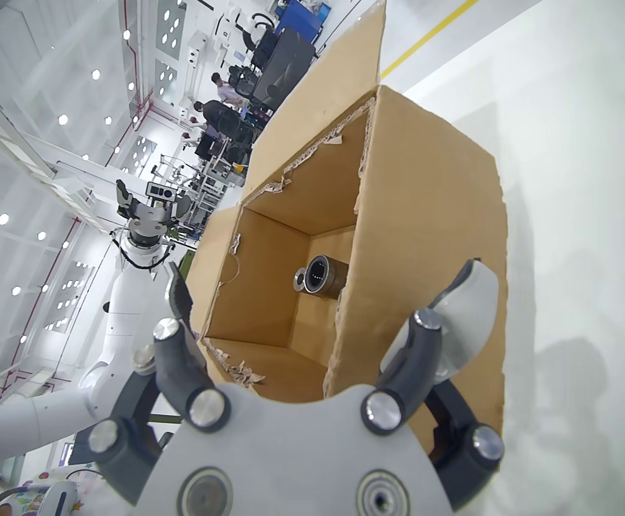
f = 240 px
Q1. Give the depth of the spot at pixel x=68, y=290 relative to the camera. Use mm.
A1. 5363 millimeters

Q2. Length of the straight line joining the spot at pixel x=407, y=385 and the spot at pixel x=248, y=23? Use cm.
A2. 453.2 centimeters

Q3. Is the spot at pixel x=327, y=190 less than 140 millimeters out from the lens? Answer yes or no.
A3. no

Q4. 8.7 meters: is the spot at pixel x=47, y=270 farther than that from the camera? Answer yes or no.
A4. no

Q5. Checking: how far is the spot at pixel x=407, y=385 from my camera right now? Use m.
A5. 0.062 meters

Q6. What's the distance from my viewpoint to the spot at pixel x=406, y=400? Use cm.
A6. 6.0 centimeters

